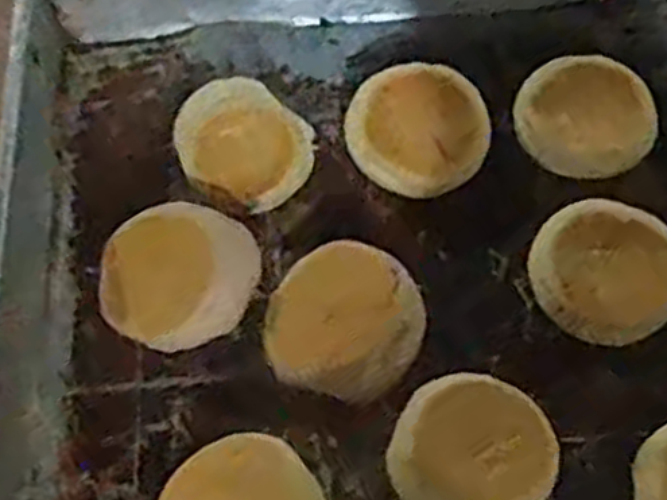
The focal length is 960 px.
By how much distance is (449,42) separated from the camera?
0.595 meters

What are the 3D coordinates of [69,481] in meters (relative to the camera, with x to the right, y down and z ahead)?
(-0.123, 0.109, 0.461)

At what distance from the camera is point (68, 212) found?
21.15 inches

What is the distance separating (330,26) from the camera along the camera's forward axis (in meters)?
0.596

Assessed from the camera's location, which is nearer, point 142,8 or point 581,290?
point 581,290

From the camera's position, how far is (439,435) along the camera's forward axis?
1.436 ft

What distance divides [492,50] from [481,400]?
9.86 inches

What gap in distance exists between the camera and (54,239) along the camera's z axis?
0.527 metres

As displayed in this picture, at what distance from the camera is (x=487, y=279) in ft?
1.681

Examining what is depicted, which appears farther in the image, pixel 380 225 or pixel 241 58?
pixel 241 58

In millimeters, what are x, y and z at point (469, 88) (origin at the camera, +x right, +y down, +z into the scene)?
(77, -91, 537)

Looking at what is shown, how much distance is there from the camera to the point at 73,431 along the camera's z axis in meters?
0.474

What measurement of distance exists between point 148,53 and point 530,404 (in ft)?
1.050

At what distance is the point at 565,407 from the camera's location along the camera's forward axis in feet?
1.547

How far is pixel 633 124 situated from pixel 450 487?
24.2 cm

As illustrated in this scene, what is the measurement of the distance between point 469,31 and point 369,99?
106 millimetres

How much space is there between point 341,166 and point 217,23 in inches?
5.09

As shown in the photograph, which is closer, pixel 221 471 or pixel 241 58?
pixel 221 471

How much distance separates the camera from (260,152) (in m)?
0.529

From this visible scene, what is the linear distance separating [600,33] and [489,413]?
0.266 metres

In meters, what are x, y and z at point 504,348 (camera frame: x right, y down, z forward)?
(0.088, 0.051, 0.489)

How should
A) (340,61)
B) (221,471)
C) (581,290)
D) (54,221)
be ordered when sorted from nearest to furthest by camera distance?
1. (221,471)
2. (581,290)
3. (54,221)
4. (340,61)

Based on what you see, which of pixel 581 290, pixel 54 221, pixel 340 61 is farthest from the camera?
pixel 340 61
